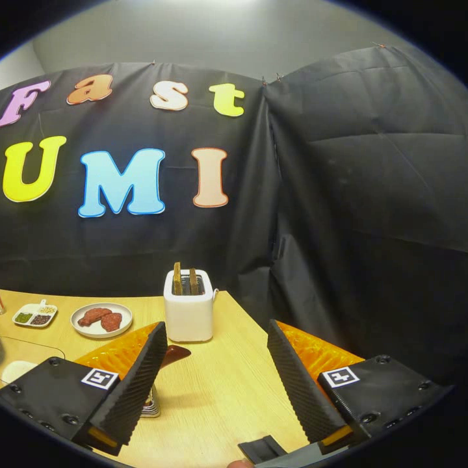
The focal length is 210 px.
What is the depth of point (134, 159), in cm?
76.4
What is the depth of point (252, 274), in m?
1.02
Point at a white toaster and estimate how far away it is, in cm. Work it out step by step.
Pixel: (189, 311)
Edge pixels: (164, 301), (213, 305)
Apparent size = √((213 - 164)² + (305 - 301)²) = 49 px
Actual size ≈ 11.6 cm
Depth = focal length · actual size / apparent size = 210 · 11.6 / 49 = 49.7 cm
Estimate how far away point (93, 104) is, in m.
0.64
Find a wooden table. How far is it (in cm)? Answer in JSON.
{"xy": [222, 389], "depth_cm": 32.0}
